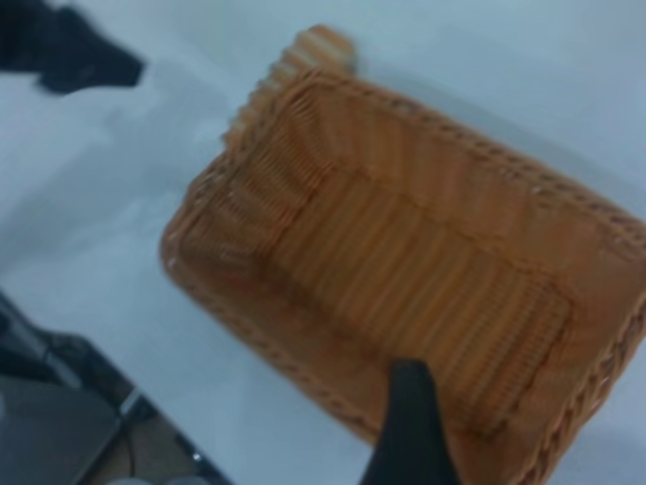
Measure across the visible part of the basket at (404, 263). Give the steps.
Real span ≈ 28.7 cm
Opposite edges: (213, 163), (609, 389)
Apparent span = √((609 − 213)² + (389 − 163)²) = 456 px
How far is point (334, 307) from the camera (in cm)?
47.3
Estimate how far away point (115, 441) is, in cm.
126.4
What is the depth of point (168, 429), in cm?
126.2
